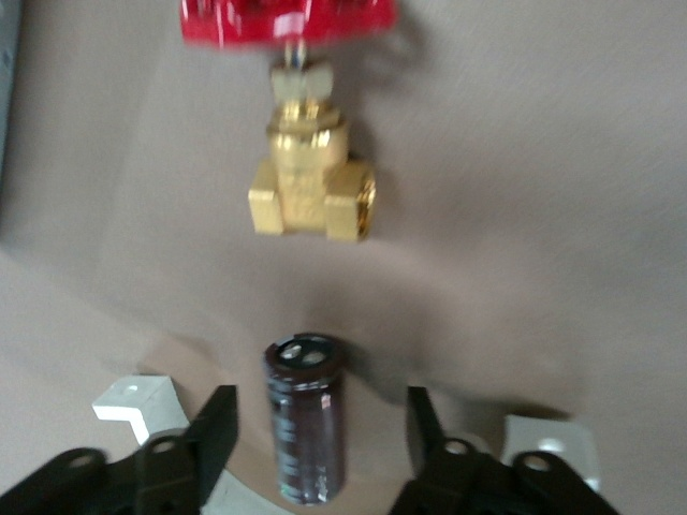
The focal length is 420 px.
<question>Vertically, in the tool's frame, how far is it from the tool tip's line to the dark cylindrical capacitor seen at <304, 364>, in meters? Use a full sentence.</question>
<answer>In the tool frame, the up-or-down offset from the tool line to the dark cylindrical capacitor seen at <304, 364> is 0.027 m up.</answer>
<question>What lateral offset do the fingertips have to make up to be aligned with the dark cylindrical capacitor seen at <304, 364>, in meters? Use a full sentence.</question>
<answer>The lateral shift required before the jaws line up with the dark cylindrical capacitor seen at <304, 364> is 0.005 m left.</answer>
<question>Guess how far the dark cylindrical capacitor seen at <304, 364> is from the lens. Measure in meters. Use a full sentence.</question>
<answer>The camera sees the dark cylindrical capacitor seen at <304, 364> at a depth of 0.148 m.</answer>
